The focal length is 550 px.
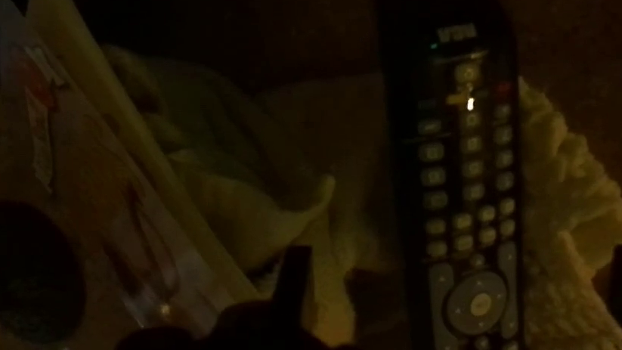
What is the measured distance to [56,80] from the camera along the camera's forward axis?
0.20 metres

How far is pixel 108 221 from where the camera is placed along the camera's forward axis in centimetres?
25.1

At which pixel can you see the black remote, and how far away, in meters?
[459, 165], 0.182 meters

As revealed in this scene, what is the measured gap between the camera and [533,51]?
0.681ft

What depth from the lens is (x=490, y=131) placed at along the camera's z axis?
0.597 ft

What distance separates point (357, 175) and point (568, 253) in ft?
0.27

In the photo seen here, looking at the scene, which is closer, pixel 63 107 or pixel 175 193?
pixel 175 193

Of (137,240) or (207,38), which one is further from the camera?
(207,38)

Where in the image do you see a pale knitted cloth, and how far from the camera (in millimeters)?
(584, 317), 206 millimeters

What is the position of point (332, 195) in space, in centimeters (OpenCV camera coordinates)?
(0.7, 0.7, 18.8)

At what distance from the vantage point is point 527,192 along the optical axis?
19.6cm

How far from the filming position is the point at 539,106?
0.628 ft

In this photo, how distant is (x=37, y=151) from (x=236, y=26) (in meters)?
0.11

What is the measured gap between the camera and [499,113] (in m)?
0.18

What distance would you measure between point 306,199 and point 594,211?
0.10m

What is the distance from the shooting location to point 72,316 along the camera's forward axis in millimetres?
356

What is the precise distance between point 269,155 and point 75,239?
6.76 inches

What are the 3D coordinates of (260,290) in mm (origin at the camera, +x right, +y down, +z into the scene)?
(-17, 39, 190)

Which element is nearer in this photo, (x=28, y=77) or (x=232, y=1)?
(x=28, y=77)
